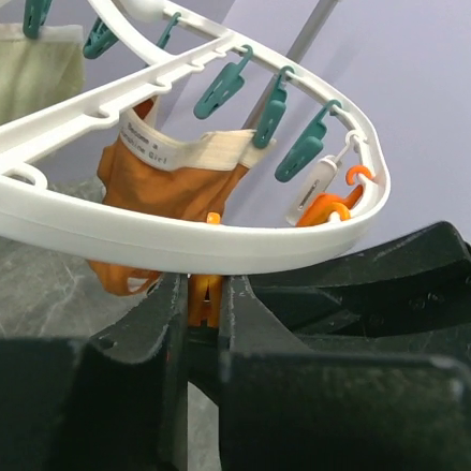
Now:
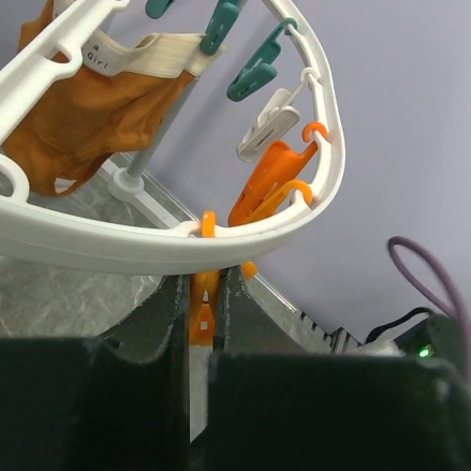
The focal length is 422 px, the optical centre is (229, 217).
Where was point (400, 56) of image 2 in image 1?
[436, 149]
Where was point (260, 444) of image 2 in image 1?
on the gripper
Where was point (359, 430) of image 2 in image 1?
on the gripper
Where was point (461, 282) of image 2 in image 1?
out of view
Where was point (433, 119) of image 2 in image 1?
out of view
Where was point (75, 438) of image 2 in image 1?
on the gripper
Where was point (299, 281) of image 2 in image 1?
hidden
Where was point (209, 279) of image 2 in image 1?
on the gripper
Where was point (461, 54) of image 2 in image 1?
out of view
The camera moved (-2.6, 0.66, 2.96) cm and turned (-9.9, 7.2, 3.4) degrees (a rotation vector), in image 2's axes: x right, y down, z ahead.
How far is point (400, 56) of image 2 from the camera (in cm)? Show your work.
Match in image 1: (436, 149)
Lens distortion: small
With the camera's turn undone = (436, 149) rotated by (9.9, -7.2, -3.4) degrees = (375, 66)
Disparity in x = 375 - 400 = -25 px
Pixels from centre = 375 - 229 = 146 px
Depth = (focal length * move right - pixels from centre * move ahead) / disparity = (422 * (-2.6) - 146 * 2.96) / (-25) = (-1097.2 - 432.16) / (-25) = -1529.36 / (-25) = 61.2 cm
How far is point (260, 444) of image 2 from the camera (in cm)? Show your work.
Match in image 1: it moves with the camera, so can't triangulate
Estimated depth ~ 2.9 cm
